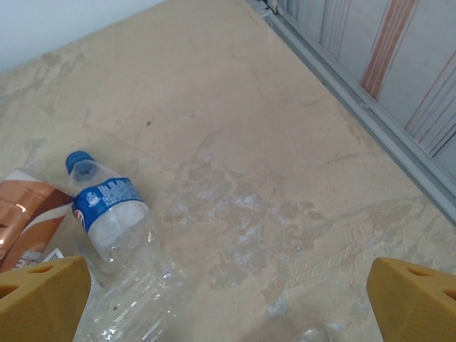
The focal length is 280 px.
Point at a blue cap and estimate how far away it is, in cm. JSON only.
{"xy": [78, 156], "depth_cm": 31.8}
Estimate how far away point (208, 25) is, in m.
0.440
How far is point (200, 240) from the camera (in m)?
0.281
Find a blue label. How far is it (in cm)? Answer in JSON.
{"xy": [94, 201], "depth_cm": 26.8}
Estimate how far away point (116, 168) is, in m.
0.340
